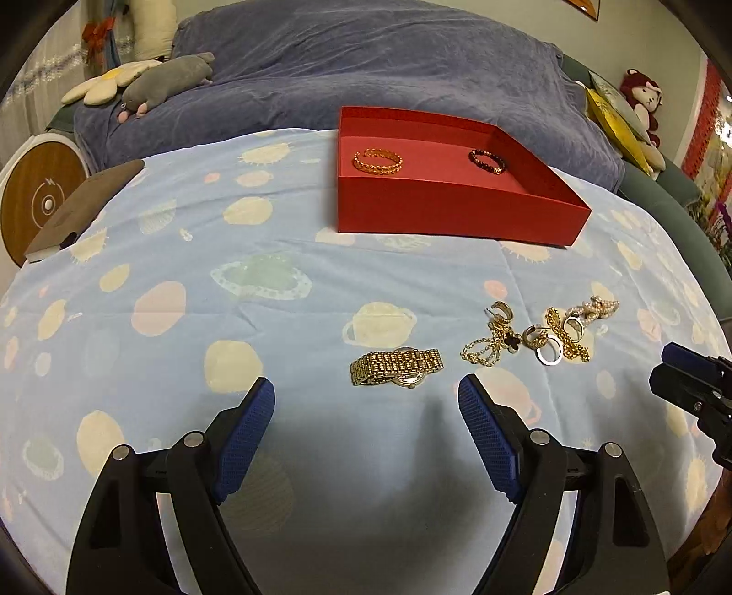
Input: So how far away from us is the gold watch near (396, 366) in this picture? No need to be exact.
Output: Estimated at 6 in.
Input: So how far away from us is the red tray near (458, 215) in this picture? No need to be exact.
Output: Estimated at 8 in.
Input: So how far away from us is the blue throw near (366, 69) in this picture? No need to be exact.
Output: Estimated at 32 in.
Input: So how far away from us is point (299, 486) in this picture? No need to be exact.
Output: Estimated at 4 in.
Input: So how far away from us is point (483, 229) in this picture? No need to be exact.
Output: Estimated at 9 in.
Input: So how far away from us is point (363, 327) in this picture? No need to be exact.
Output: Estimated at 6 in.
